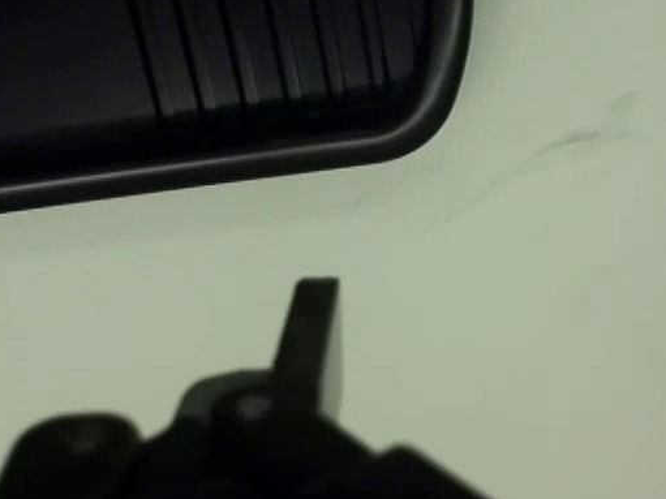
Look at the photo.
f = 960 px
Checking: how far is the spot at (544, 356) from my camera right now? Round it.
41 centimetres

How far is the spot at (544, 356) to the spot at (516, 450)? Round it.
5 centimetres

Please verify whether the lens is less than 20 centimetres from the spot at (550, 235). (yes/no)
no

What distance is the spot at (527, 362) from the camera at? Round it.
41 centimetres

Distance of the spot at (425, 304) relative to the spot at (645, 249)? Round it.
9 centimetres

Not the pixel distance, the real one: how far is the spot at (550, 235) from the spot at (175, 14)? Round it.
17 centimetres

